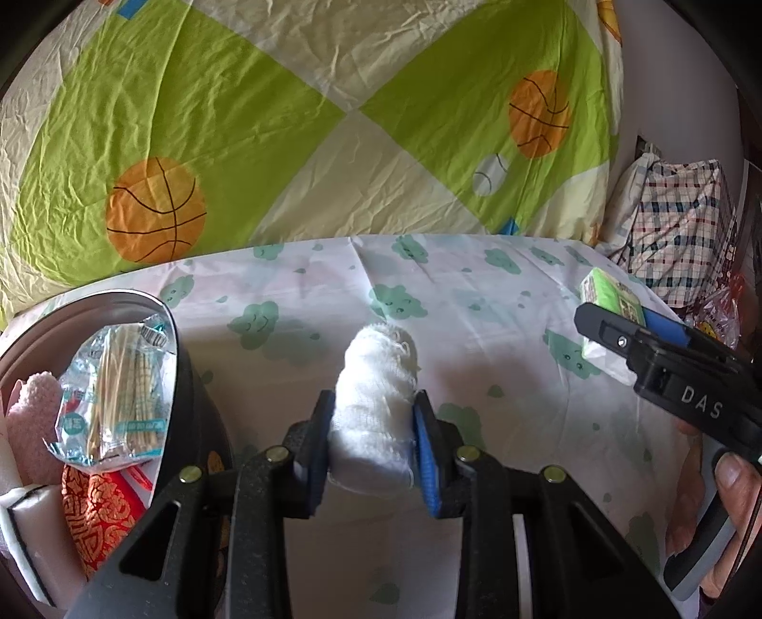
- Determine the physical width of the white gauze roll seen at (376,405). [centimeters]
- Roughly 2.9 cm.
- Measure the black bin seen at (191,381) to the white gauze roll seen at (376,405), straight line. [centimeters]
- Roughly 9.0 cm.
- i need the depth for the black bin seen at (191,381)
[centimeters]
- Roughly 11.7 cm.
